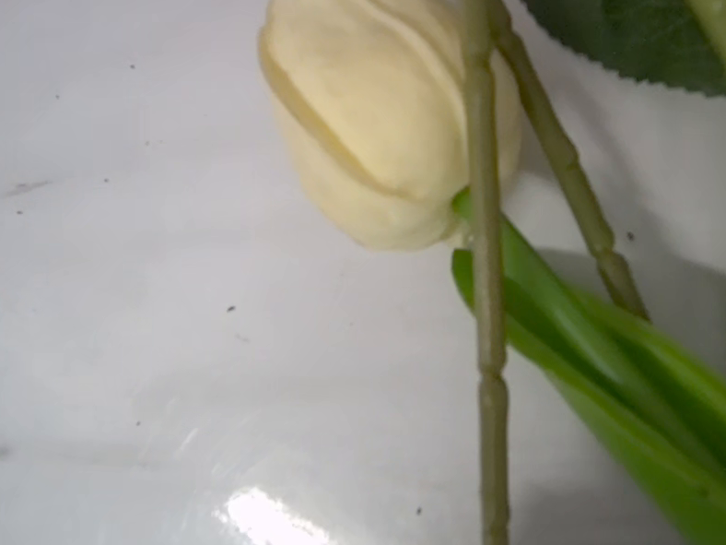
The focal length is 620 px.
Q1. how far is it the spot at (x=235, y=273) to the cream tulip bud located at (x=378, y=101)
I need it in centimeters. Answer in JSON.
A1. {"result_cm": 5.4}

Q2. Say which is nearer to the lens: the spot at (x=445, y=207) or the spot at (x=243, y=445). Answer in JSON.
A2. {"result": "spot at (x=445, y=207)"}

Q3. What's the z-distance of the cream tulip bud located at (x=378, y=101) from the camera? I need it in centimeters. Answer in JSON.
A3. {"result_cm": 8.0}

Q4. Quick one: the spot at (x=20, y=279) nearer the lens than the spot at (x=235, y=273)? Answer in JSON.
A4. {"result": false}

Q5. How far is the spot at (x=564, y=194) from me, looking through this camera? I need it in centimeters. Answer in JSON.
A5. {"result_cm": 9.1}

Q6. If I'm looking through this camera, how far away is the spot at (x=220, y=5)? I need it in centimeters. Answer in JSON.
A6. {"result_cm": 12.7}

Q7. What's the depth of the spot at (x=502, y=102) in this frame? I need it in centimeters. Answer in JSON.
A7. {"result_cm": 8.5}

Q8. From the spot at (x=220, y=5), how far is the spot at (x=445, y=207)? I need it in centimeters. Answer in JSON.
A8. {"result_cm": 6.8}

